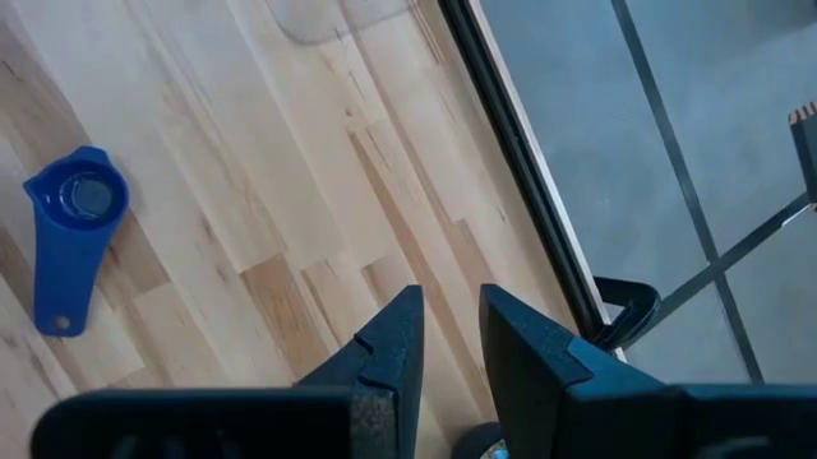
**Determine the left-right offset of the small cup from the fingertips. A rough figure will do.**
left by 25 centimetres

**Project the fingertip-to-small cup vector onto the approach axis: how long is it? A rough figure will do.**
about 16 centimetres

